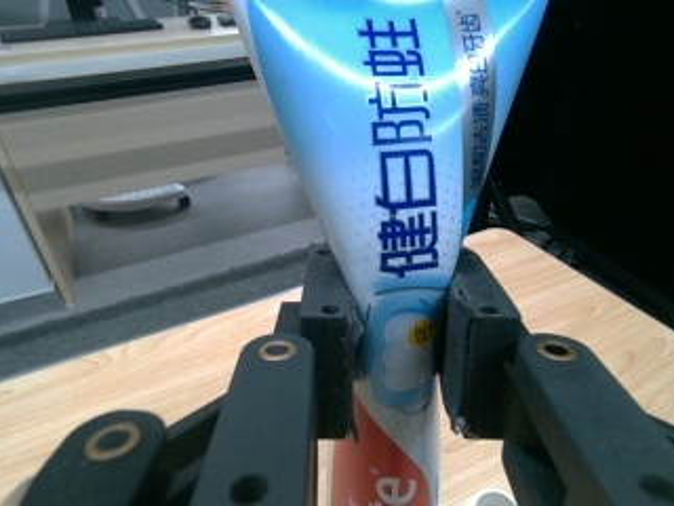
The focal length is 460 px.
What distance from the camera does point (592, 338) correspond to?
1.441 ft

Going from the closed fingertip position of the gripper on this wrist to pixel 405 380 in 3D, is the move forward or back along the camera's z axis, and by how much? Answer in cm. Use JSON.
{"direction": "back", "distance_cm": 2.3}

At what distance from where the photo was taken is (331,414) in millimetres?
81

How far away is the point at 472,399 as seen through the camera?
0.258 ft

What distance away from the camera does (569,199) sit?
137.1cm

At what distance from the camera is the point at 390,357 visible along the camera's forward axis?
0.293 feet

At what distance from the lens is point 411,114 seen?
0.254ft

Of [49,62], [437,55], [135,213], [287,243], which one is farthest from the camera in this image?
[135,213]

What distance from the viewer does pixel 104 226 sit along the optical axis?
6.393ft

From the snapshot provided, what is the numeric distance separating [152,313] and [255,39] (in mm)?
1555

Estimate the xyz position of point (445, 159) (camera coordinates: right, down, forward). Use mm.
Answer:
(19, -16, 80)

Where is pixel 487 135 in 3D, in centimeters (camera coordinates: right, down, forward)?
(2.7, -2.1, 8.2)

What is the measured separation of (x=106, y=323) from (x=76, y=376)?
1151 millimetres

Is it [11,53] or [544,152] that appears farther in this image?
[544,152]

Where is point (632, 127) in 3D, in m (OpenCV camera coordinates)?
(0.723, -0.307, 1.099)

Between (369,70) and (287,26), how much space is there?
0.015m

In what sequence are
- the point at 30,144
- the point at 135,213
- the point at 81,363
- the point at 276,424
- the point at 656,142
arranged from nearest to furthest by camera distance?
the point at 276,424 → the point at 81,363 → the point at 656,142 → the point at 30,144 → the point at 135,213

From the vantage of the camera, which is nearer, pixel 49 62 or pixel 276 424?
pixel 276 424

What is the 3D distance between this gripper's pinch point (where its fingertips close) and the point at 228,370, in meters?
0.347

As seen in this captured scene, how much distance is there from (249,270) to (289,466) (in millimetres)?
1658

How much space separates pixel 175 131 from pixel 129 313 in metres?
0.605

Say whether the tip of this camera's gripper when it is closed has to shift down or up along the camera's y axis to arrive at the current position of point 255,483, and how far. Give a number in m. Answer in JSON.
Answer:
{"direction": "down", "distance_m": 0.017}

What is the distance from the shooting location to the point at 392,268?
84 mm

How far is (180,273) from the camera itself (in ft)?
5.401

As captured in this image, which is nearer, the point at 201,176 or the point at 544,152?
the point at 544,152

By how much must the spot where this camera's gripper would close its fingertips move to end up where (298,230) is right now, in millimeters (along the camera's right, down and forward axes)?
(-169, -97, 1751)

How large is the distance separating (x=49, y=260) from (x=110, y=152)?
39.6 cm
